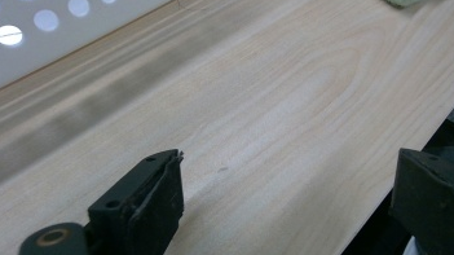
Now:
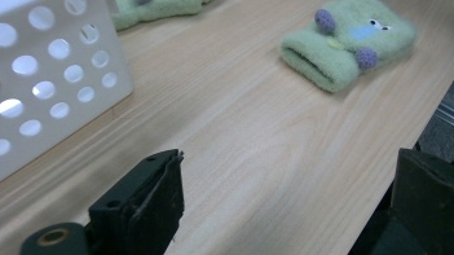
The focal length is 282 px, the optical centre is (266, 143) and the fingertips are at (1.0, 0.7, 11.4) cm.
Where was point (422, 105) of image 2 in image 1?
out of view
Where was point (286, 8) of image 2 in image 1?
out of view
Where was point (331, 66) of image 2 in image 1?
out of view
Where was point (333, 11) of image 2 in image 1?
out of view
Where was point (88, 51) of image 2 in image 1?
out of view
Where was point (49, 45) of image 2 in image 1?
out of view
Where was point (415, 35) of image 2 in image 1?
out of view
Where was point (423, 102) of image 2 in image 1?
out of view
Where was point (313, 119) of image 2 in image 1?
[382, 29]
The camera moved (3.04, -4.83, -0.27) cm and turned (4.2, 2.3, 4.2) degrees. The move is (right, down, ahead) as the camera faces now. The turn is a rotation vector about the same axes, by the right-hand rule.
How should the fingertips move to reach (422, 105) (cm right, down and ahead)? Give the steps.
In image 1: out of view, so can't triangulate
Depth by eye ≈ 21.1 cm
Right of the camera = (x − centre x) × depth ÷ focal length = (422 − 266) × 21.1 ÷ 282 = 11.7 cm
Down from the camera = (y − centre y) × depth ÷ focal length = (105 − 143) × 21.1 ÷ 282 = -2.8 cm
From the fingertips = (right, down, depth) − fingertips = (11.7, -2.8, 21.1) − (1.0, 0.7, 11.4) = (10.7, -3.5, 9.7) cm
Between the fingers? no
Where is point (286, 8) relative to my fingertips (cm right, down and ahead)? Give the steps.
In image 1: out of view, so can't triangulate
Depth by eye ≈ 26.1 cm
Right of the camera = (x − centre x) × depth ÷ focal length = (286 − 266) × 26.1 ÷ 282 = 1.9 cm
Down from the camera = (y − centre y) × depth ÷ focal length = (8 − 143) × 26.1 ÷ 282 = -12.5 cm
From the fingertips = (right, down, depth) − fingertips = (1.9, -12.5, 26.1) − (1.0, 0.7, 11.4) = (0.9, -13.2, 14.7) cm
Between the fingers? no
